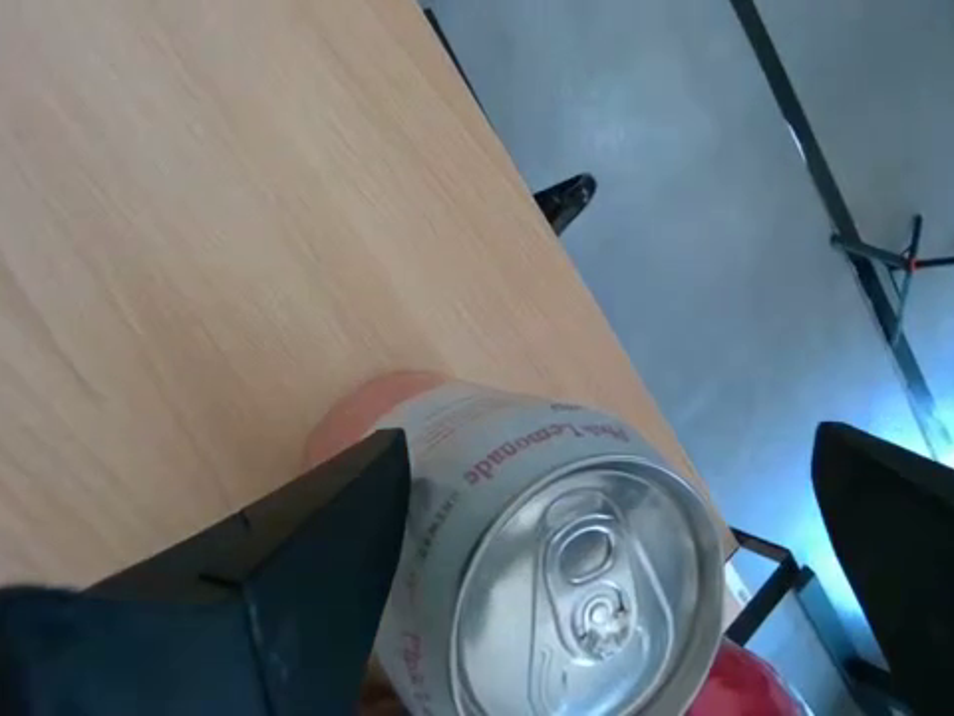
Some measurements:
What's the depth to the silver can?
10.4 centimetres
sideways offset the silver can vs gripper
0.9 centimetres left
